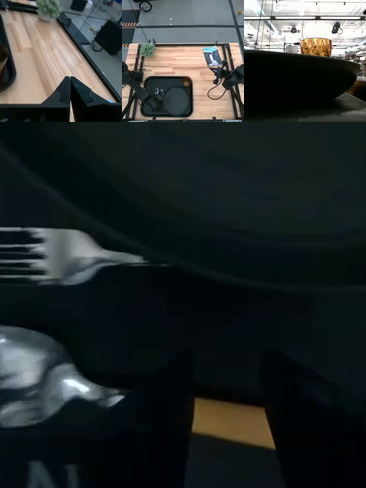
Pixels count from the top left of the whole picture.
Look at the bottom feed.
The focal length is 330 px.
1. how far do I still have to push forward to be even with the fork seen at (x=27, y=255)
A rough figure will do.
About 0.03 metres
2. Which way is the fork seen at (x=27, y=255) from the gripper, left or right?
Left
